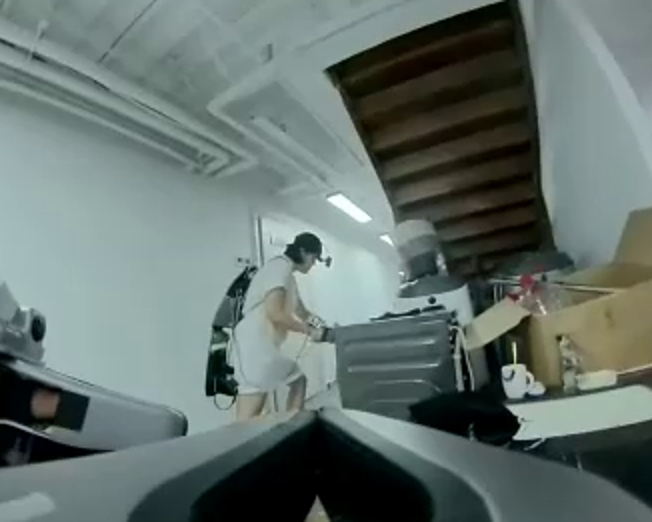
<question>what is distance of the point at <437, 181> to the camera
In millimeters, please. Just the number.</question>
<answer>2466</answer>
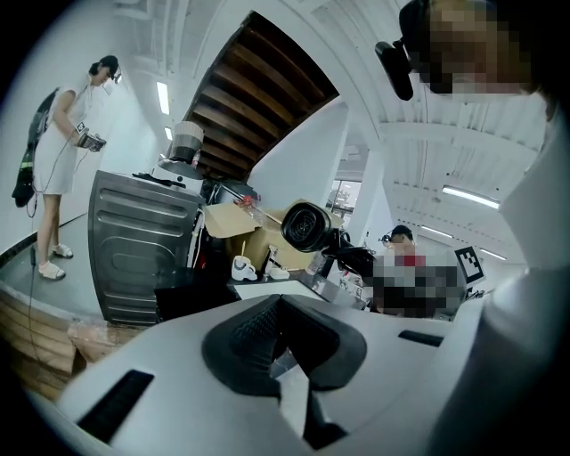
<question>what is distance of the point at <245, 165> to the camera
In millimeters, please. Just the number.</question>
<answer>2301</answer>
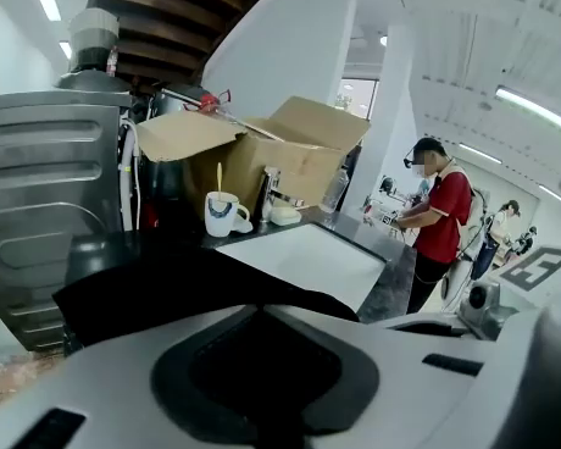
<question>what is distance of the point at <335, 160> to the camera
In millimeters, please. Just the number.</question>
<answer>778</answer>
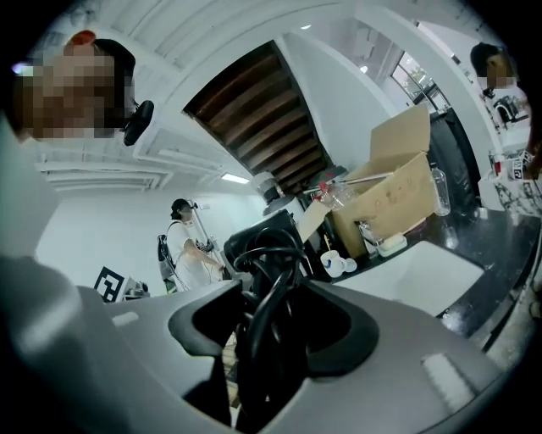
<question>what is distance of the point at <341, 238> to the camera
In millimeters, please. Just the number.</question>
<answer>615</answer>
